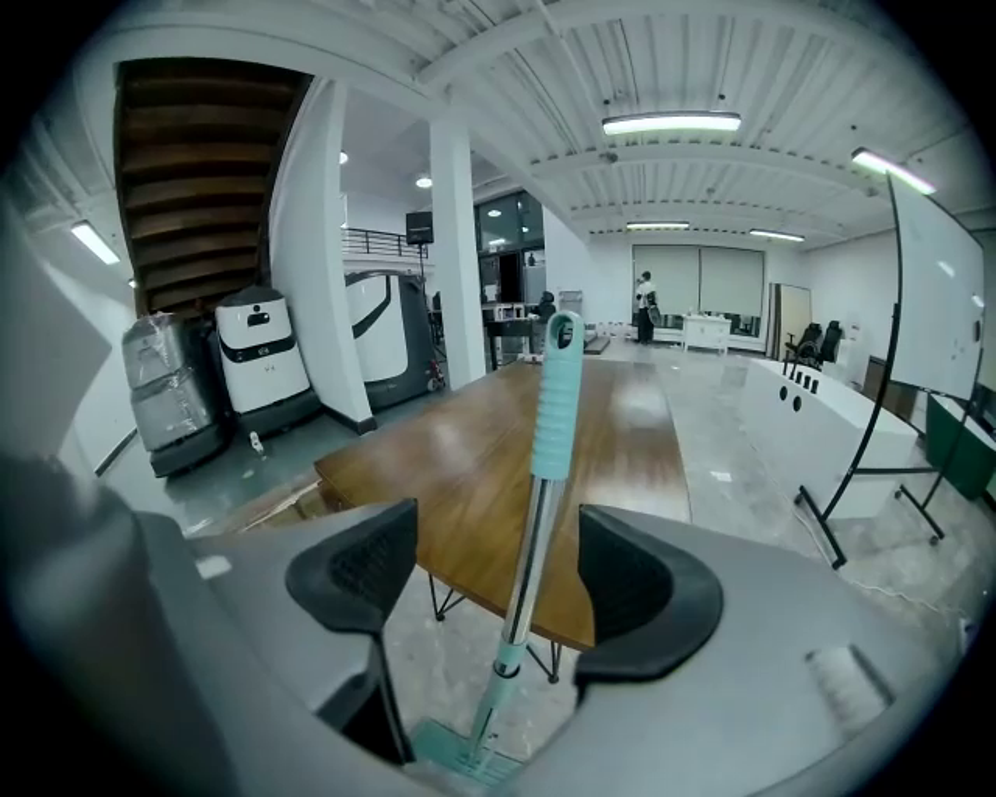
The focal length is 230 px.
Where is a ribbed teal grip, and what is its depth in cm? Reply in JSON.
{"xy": [562, 363], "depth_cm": 12.4}
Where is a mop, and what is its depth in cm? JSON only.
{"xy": [551, 452], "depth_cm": 12.5}
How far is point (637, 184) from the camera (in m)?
2.528
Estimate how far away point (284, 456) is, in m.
1.107
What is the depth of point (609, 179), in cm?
254.4
